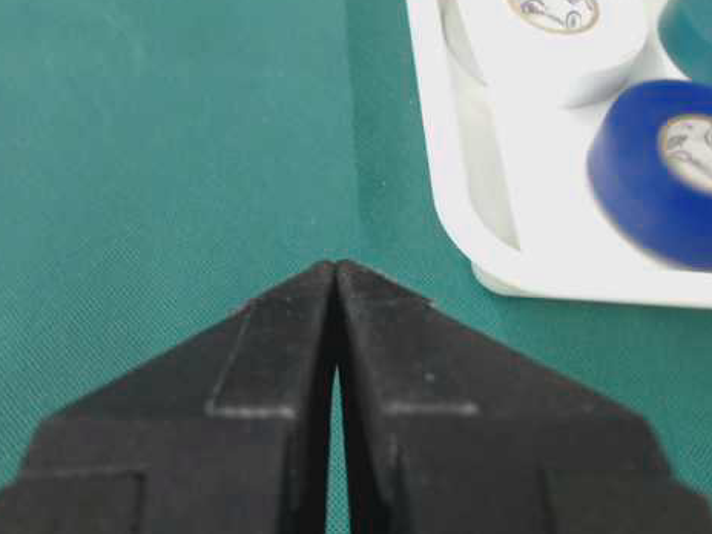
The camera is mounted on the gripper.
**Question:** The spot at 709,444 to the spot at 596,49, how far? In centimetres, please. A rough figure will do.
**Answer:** About 15 centimetres.

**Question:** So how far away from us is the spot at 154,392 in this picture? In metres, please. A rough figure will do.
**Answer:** About 0.09 metres.

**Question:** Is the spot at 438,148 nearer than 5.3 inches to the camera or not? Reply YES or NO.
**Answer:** NO.

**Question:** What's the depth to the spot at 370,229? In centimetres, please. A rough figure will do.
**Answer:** About 33 centimetres.

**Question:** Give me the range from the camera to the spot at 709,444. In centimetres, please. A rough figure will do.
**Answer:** About 30 centimetres.

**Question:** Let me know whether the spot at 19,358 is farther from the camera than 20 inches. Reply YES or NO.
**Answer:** NO.

